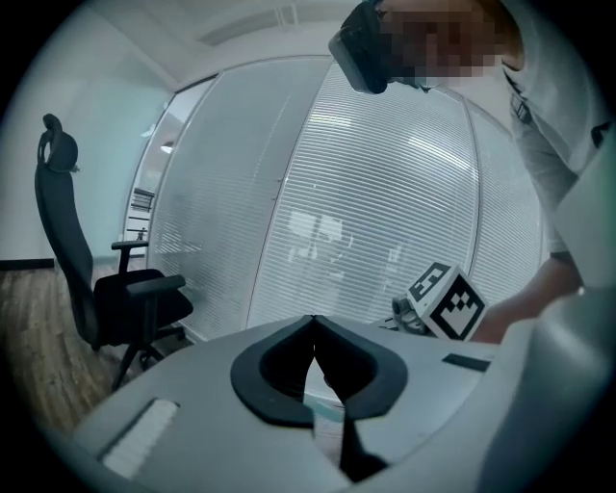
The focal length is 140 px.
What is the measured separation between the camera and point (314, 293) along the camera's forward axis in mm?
678

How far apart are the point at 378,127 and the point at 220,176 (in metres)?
0.959

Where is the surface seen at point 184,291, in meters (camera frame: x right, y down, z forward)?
(-0.875, 0.316, 0.811)

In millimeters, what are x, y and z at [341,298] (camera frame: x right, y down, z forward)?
(153, 251, 658)

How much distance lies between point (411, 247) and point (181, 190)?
4.857ft

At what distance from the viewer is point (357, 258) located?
2.130 ft

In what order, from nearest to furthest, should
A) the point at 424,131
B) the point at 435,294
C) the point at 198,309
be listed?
1. the point at 435,294
2. the point at 424,131
3. the point at 198,309

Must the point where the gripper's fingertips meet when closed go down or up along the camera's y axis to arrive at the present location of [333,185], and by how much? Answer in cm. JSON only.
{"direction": "up", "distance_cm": 34.8}

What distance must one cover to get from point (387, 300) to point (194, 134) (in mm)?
1740

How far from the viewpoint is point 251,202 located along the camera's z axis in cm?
72.4

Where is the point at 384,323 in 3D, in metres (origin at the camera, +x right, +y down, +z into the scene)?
(0.111, 0.114, 0.186)

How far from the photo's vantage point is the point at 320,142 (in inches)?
26.41

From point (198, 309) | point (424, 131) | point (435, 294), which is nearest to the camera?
point (435, 294)

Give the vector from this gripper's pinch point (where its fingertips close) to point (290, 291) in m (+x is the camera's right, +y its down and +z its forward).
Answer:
(-0.101, 0.169, 0.586)

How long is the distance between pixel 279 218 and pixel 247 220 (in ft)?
0.585

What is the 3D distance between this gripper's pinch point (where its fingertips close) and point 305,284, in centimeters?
59.0

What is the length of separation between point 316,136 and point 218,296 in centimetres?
106.6

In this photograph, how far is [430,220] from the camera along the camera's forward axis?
590 millimetres

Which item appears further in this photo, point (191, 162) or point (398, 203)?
point (191, 162)

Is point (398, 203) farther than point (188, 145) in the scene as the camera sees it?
No

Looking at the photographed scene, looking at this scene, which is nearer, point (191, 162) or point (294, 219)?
point (294, 219)

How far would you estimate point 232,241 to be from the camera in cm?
74.3

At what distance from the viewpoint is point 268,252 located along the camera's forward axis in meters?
0.713

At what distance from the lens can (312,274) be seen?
0.680 m

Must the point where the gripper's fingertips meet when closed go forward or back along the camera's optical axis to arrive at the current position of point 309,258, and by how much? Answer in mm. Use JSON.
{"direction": "forward", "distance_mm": 573}

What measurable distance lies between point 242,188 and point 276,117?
19.53 inches

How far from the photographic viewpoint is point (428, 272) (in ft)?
0.494
